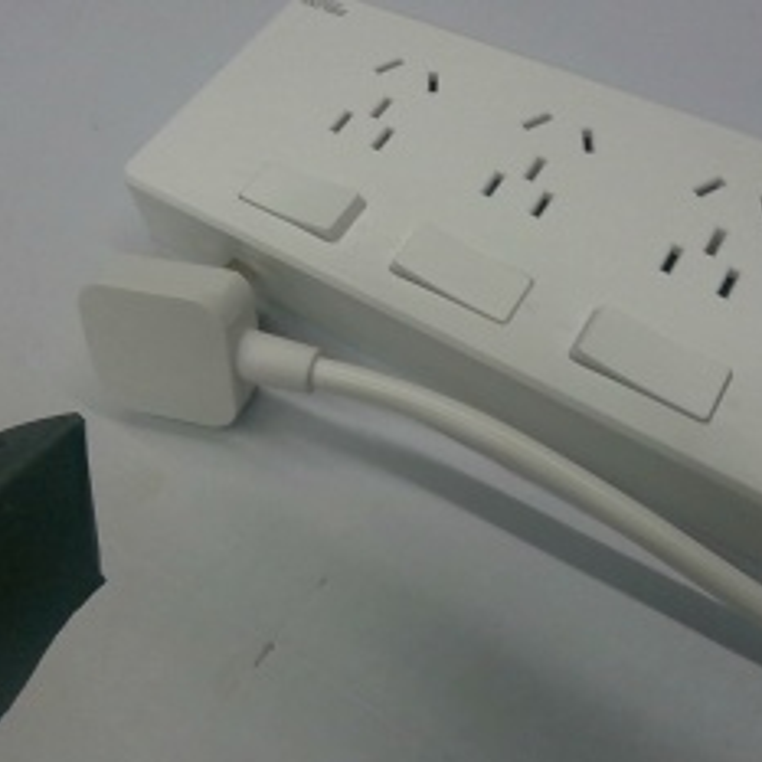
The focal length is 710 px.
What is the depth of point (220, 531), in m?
0.161
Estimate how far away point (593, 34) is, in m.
0.222
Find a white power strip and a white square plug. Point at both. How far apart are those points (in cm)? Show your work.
White power strip: at (593, 230), depth ≈ 15.9 cm
White square plug: at (168, 338), depth ≈ 15.3 cm
Gap in the image plane ≈ 9.6 cm
Depth gap = 15.9 - 15.3 = 0.6 cm
Distance = √(gap in the image plane² + depth gap²) = √(9.6² + 0.6²) = 9.6 cm
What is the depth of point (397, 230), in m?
0.163
